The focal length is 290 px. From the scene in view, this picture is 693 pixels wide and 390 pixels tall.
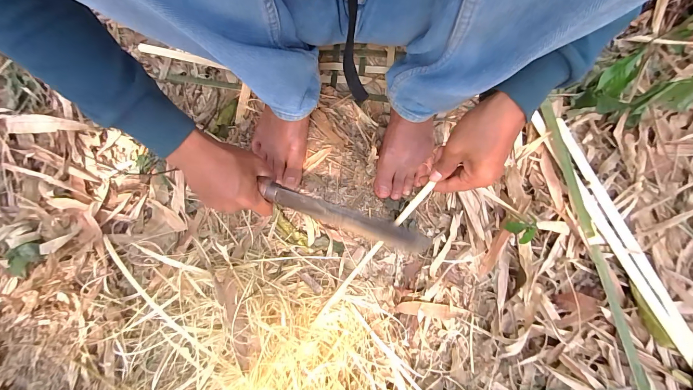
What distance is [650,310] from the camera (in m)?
0.502

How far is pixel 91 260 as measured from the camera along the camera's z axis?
1.548 feet

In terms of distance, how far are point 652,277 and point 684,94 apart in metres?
0.313

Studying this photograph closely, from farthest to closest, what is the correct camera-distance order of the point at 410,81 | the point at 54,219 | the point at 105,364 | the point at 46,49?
the point at 54,219 > the point at 105,364 > the point at 410,81 > the point at 46,49

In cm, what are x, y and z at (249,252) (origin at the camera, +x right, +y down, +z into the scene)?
(-15.3, 9.1, 46.4)

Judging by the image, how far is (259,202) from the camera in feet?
1.248

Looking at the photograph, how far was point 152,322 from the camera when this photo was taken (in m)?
0.454

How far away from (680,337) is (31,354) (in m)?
1.074

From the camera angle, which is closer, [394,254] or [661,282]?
[394,254]

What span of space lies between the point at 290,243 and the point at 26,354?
443mm

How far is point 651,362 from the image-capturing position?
50.9 centimetres

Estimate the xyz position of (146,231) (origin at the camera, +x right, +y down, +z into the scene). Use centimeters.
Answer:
(-32.6, 6.0, 48.0)

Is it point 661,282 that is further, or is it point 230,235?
point 661,282

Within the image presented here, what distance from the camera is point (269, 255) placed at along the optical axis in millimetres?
471

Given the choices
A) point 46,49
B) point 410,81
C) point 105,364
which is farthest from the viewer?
point 105,364

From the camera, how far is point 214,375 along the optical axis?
0.406 m

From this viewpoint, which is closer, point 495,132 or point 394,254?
point 495,132

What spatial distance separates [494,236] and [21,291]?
0.754 metres

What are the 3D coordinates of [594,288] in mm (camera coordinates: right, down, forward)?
(425, 161, 504)

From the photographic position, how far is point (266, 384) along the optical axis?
1.356ft

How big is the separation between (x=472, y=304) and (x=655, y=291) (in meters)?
0.344

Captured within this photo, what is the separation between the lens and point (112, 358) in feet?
1.408

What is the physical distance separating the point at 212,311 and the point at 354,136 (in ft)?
1.137
